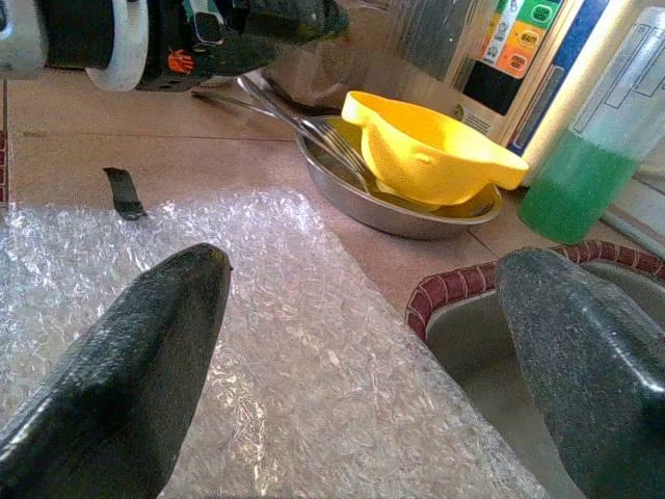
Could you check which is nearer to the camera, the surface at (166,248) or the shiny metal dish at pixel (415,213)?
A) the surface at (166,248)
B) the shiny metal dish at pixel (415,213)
A
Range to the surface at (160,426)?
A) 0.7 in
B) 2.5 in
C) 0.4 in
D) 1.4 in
B
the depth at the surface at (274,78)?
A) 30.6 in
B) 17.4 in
B
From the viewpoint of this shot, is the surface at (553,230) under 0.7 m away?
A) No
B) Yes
B
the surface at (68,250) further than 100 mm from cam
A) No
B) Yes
B
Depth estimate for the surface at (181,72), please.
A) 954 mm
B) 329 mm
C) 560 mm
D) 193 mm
D
